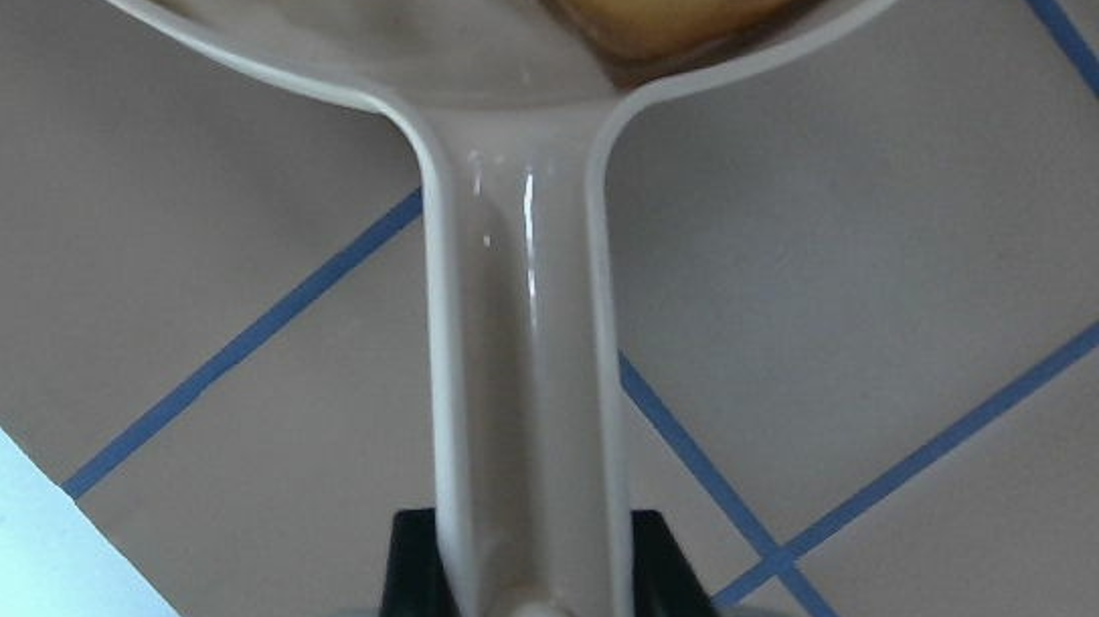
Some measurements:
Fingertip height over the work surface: 25.8 cm
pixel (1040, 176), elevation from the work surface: 0.0 cm
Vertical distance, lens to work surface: 40.7 cm
